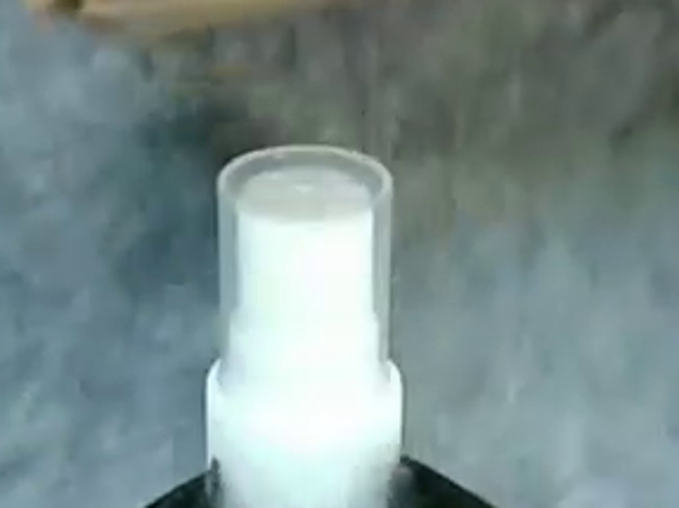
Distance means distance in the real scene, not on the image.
Straight-line distance, the spot at column 490, row 192 to the spot at column 46, row 239: 2.0 inches.
The distance between the lens and the spot at column 46, row 239 is 4.8 inches.
From the lens, the spot at column 185, row 424 is about 5.0 inches away.
The camera depth at the spot at column 542, row 294 is 4.9 inches.
